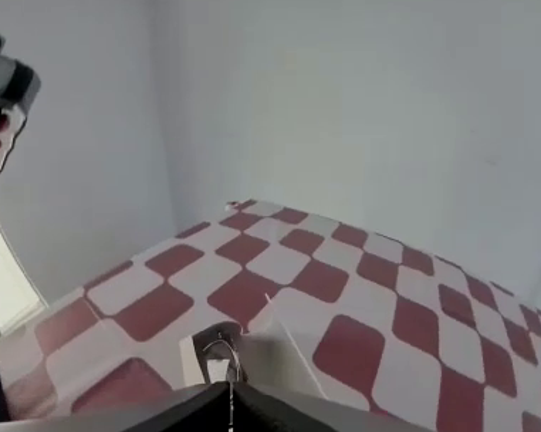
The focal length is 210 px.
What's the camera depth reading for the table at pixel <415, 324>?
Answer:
Its depth is about 233 millimetres.
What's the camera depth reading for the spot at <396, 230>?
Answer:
Its depth is about 762 millimetres.
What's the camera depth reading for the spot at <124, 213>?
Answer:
Its depth is about 1118 millimetres.
